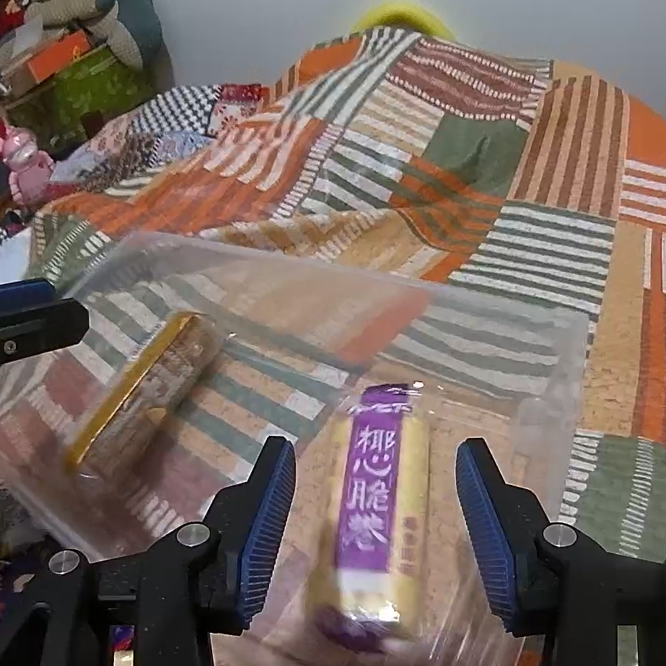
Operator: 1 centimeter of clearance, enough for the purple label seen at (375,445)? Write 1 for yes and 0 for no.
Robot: 0
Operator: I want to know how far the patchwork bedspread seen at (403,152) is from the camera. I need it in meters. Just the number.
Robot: 0.433
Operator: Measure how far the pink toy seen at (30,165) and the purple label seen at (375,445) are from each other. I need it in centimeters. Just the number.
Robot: 104.7
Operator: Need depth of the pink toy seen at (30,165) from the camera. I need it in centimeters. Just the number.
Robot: 72.8
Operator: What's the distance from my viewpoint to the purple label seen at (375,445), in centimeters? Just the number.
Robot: 17.8
